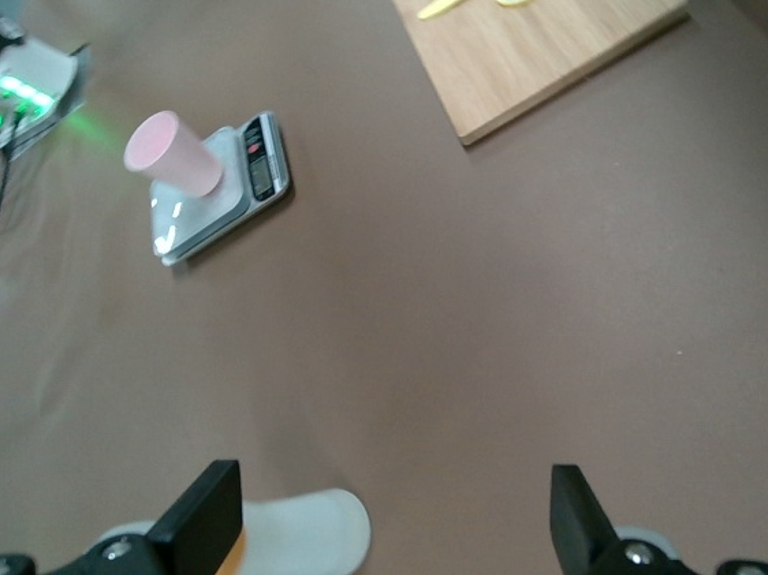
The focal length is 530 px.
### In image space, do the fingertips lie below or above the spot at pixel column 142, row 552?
The fingertips appear above the spot at pixel column 142, row 552 in the frame.

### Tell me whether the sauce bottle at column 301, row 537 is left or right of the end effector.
It's left for the sauce bottle at column 301, row 537.

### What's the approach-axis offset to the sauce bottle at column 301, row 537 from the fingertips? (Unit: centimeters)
The sauce bottle at column 301, row 537 is 20.1 centimeters ahead.

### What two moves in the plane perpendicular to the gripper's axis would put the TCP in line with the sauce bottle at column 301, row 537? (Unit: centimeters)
Move 8.4 centimeters to the left and 14.9 centimeters down.

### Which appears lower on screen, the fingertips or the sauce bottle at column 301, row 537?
The sauce bottle at column 301, row 537 is lower in the image.

